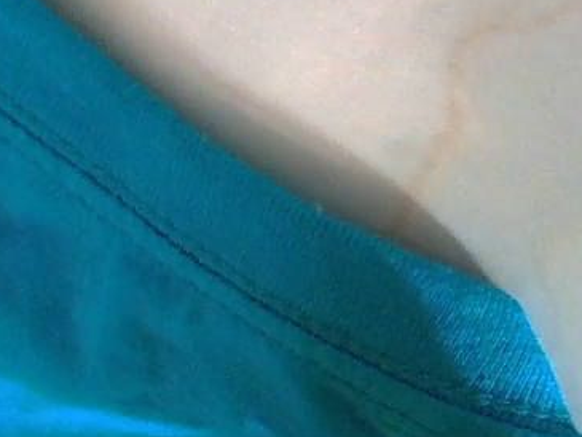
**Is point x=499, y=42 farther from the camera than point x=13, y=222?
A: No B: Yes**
A

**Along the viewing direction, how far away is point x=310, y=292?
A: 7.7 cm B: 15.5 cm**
A

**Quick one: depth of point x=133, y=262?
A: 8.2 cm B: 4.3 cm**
A

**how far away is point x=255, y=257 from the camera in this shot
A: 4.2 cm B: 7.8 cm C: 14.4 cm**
B

